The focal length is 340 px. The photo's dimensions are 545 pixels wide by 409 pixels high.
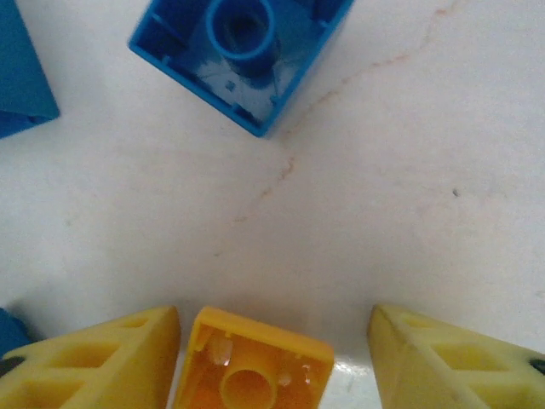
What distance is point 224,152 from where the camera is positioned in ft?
0.29

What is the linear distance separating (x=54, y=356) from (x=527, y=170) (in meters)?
0.12

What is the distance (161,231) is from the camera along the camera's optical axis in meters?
0.09

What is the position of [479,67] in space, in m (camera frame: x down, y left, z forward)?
(-0.033, -0.051, 0.081)

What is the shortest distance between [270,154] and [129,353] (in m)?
0.06

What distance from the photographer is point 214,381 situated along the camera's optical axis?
3.27 inches

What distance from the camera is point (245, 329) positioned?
7.6 cm

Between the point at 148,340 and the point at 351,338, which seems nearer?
the point at 148,340

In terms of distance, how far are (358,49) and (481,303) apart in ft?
0.24

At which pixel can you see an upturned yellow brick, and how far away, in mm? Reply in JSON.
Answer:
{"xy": [260, 365], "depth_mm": 76}

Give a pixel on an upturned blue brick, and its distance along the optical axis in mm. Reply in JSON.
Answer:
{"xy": [243, 59], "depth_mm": 64}

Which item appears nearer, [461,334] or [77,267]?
[461,334]

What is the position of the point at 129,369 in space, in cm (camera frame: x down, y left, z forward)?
(3.2, 2.8, 6.5)

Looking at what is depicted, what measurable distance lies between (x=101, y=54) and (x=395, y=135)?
0.08 meters

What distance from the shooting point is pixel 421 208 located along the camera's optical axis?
87mm

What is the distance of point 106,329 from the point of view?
0.08 m

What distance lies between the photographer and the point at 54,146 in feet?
0.30

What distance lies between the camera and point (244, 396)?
80mm
